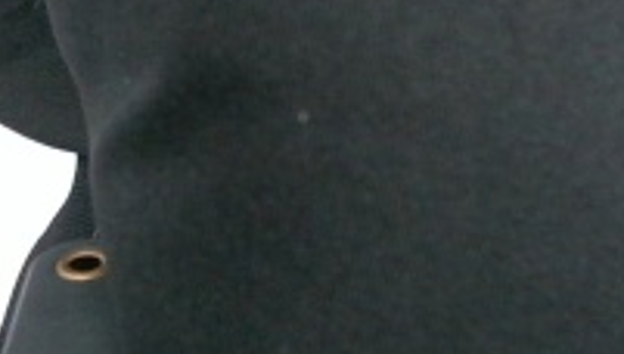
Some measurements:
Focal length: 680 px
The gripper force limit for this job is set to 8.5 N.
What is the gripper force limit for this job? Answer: The gripper force limit is 8.5 N.
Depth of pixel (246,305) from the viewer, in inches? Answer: 2.4 inches
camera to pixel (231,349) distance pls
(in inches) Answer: 2.4 inches
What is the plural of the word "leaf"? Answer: The plural of "leaf" is "leaves".
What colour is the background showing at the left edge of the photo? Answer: The background at the left edge is white.
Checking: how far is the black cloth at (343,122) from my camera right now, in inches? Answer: 2.3 inches
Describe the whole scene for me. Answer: A dark, soft-looking surface fills most of the view, with a small pale speck on it. At the lower left there is a shiny ring around a dark hole, and a patch of bright white shows at the left edge.
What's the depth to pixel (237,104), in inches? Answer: 2.4 inches
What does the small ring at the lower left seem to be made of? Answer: Brass or copper-like metal
